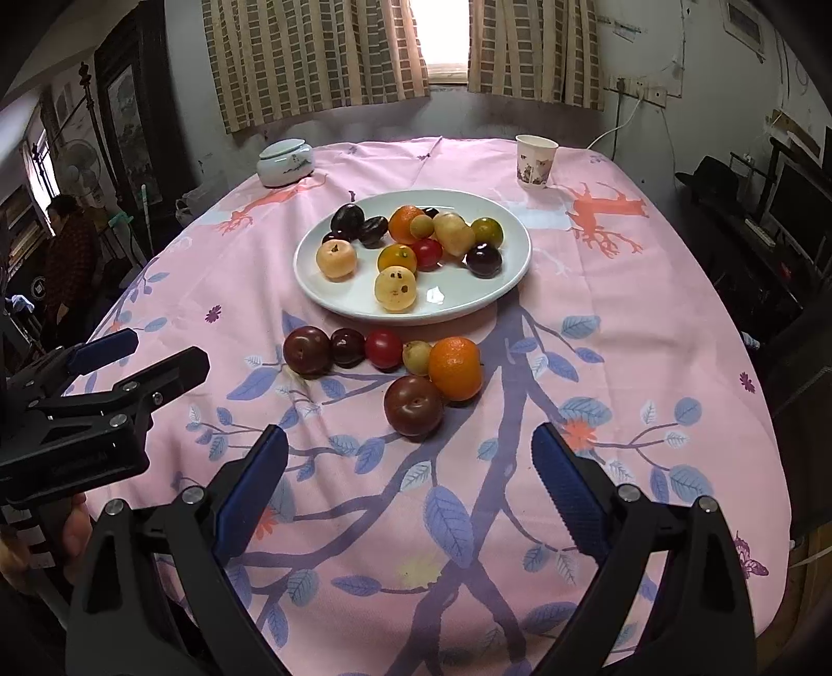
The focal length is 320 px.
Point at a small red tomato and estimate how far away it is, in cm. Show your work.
Pixel: (382, 346)
Edge pixels: (383, 329), (383, 369)
Apparent span = 369 - 329 = 40 px
Real span: about 3.1 cm
Depth = focal length * real span / apparent span = 320 * 3.1 / 40 = 24.8 cm
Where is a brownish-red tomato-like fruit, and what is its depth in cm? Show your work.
Pixel: (414, 407)
Edge pixels: (413, 375), (413, 436)
Apparent span = 436 - 375 = 61 px
Real span: about 3.9 cm
Depth = focal length * real span / apparent span = 320 * 3.9 / 61 = 20.5 cm
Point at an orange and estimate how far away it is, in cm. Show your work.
Pixel: (455, 369)
Edge pixels: (455, 336), (455, 401)
Apparent span = 401 - 336 = 65 px
Real span: about 4.4 cm
Depth = focal length * real span / apparent span = 320 * 4.4 / 65 = 21.7 cm
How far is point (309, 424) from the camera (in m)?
0.22
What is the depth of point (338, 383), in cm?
25.3
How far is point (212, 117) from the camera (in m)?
1.07
